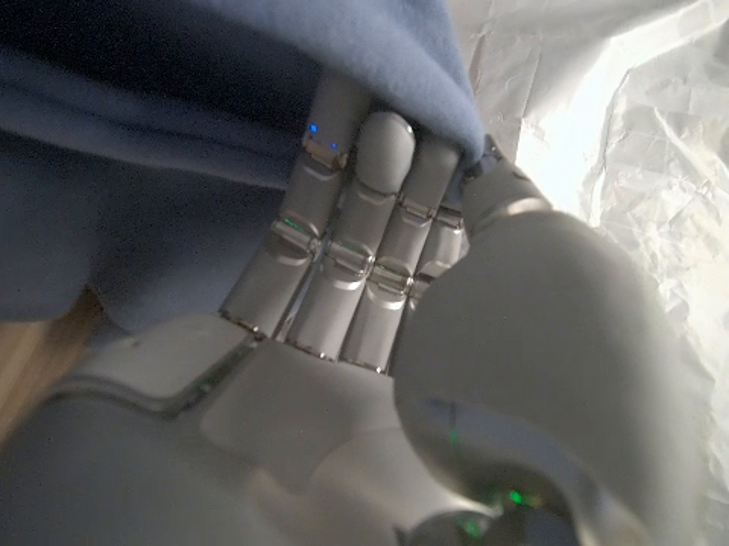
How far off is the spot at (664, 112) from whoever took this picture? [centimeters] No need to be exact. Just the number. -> 65
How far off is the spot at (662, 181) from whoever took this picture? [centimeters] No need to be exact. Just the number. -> 60
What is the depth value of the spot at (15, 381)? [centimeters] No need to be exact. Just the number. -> 23
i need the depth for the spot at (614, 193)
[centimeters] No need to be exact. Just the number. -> 61
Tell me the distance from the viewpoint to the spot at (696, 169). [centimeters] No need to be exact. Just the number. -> 61
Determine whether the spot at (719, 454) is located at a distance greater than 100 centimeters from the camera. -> no
